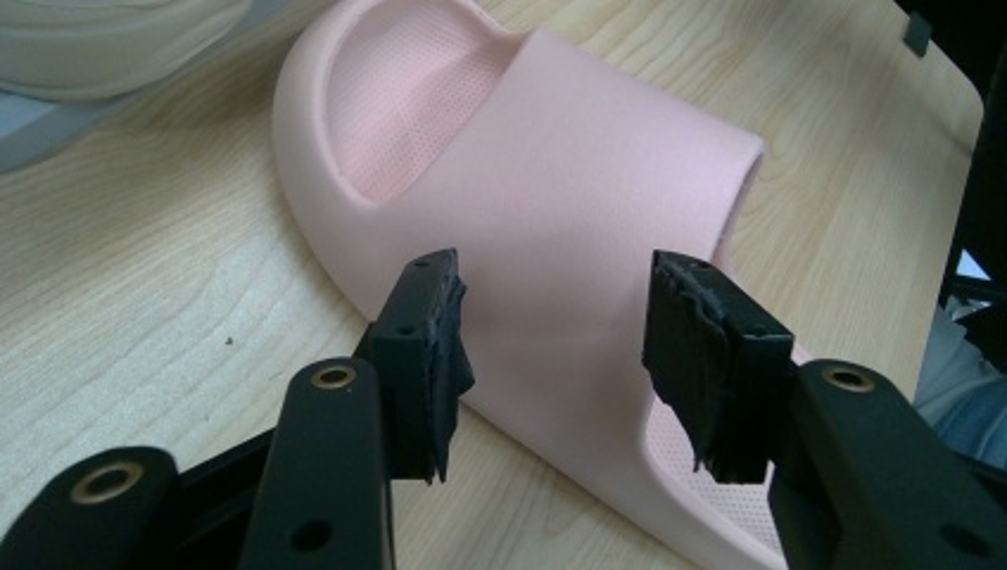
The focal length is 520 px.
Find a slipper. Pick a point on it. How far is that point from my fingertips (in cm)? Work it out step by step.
Where the fingertips would meet: at (549, 294), depth ≈ 11.2 cm
Slipper: at (466, 138), depth ≈ 13.6 cm
Ahead = object depth - fingertip depth = 13.6 - 11.2 = 2.4 cm
Right of the fingertips ≈ -2.0 cm
Down from the fingertips ≈ -4.1 cm
Straight-line distance = √(ahead² + right² + down²) = √(2.4² + (-2.0)² + (-4.1)²) = 5.2 cm
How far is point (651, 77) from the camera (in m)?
0.257
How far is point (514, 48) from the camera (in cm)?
17.4
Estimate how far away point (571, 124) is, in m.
0.135
